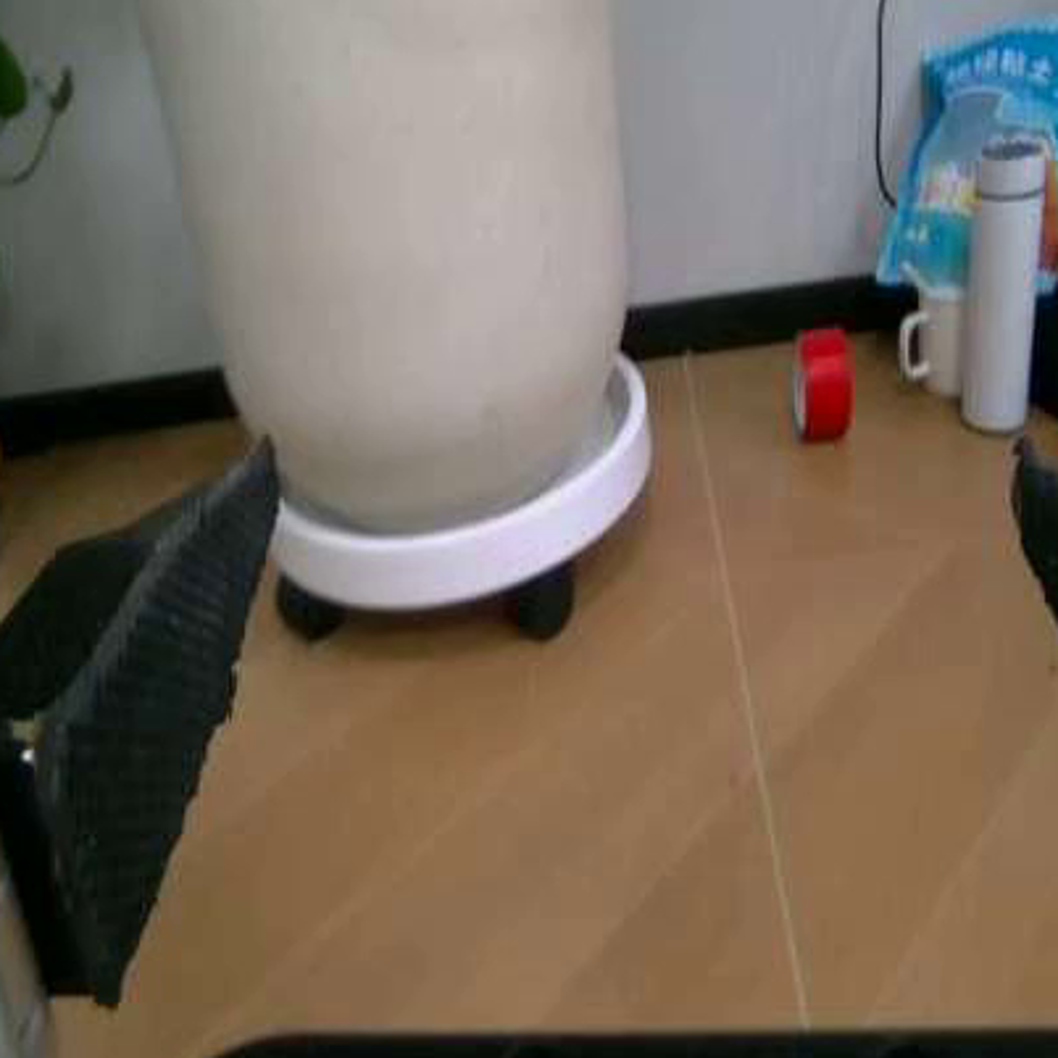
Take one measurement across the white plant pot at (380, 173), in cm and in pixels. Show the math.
Actual size ≈ 35.4 cm
Endpoints: (183, 185), (617, 159)
Size in pixels = √((617 - 183)² + (185 - 159)²) = 435 px
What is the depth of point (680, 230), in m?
1.174
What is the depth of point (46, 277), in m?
1.233
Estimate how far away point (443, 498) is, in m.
0.717
